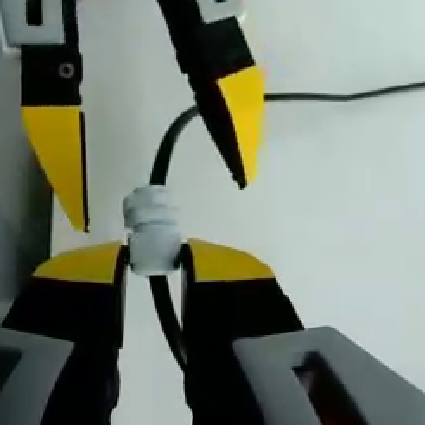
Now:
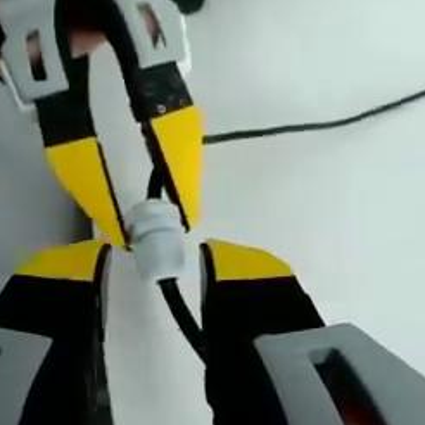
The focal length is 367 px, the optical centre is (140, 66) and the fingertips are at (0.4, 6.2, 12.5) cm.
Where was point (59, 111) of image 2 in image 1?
[46, 66]
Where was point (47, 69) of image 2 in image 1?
[44, 14]
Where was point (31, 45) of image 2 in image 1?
out of view
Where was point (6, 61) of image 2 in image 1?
out of view
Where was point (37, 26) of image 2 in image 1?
out of view
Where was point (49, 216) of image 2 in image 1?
[5, 149]
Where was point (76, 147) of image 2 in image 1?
[56, 113]
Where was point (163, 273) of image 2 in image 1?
[157, 268]
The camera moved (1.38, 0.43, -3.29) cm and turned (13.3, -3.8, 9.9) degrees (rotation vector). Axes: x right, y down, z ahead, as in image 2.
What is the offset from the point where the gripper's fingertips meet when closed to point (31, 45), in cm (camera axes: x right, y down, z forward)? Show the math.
In image 1: out of view, so can't triangulate
Estimated depth ≈ 15.8 cm
Right of the camera = (x - centre x) * depth / focal length = (31 - 140) * 15.8 / 367 = -4.7 cm
Down from the camera = (y - centre y) * depth / focal length = (45 - 66) * 15.8 / 367 = -0.9 cm
From the fingertips = (right, down, depth) - fingertips = (-4.7, -0.9, 15.8) - (0.4, 6.2, 12.5) = (-5.1, -7.1, 3.3) cm
Between the fingers? no
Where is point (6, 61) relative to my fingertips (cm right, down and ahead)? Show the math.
In image 1: out of view, so can't triangulate
Estimated depth ≈ 15.3 cm
Right of the camera ≈ -5.9 cm
Down from the camera ≈ -0.2 cm
From the fingertips = (right, down, depth) - fingertips = (-5.9, -0.2, 15.3) - (0.4, 6.2, 12.5) = (-6.3, -6.4, 2.8) cm
Between the fingers? no
